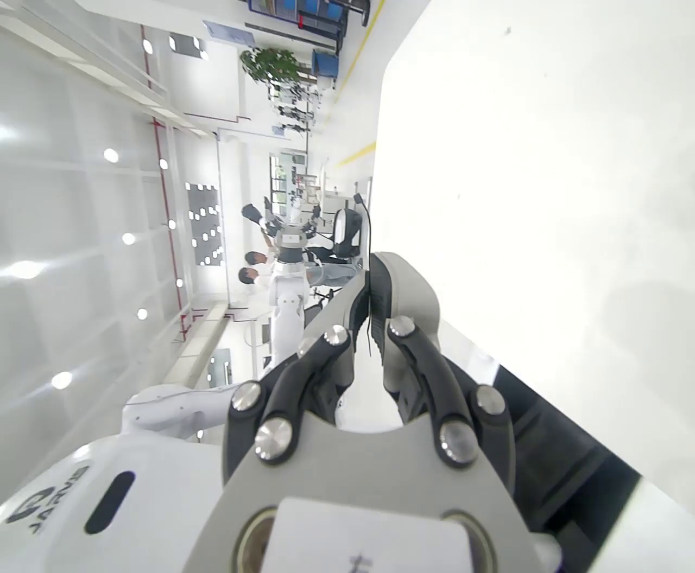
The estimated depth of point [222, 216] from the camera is 247.3in.
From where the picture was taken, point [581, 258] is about 9.0in away.
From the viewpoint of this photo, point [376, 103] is 110.8in away.
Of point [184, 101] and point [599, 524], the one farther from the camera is point [184, 101].
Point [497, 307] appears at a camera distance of 12.5in.
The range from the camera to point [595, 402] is 8.4in.
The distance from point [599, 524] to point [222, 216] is 292.5in.
